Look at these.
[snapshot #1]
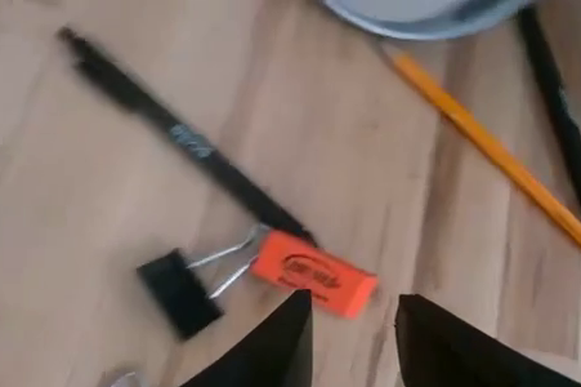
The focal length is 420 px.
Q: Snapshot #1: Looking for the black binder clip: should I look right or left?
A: left
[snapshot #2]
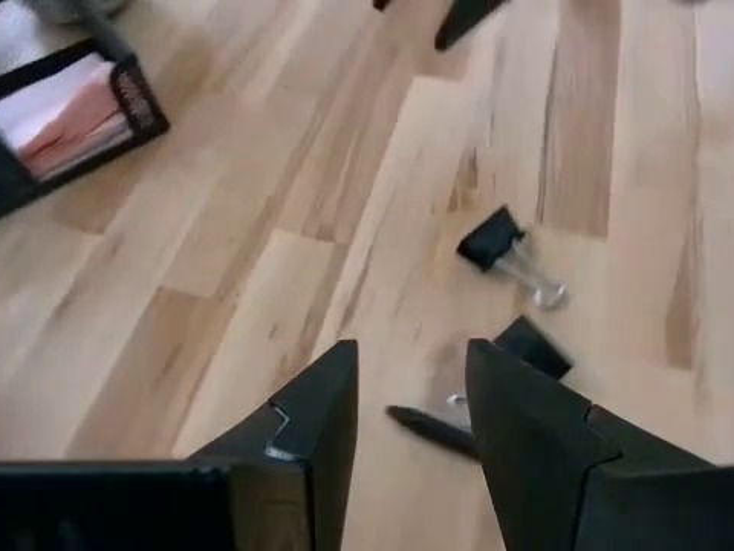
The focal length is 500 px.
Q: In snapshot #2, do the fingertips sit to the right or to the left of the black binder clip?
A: left
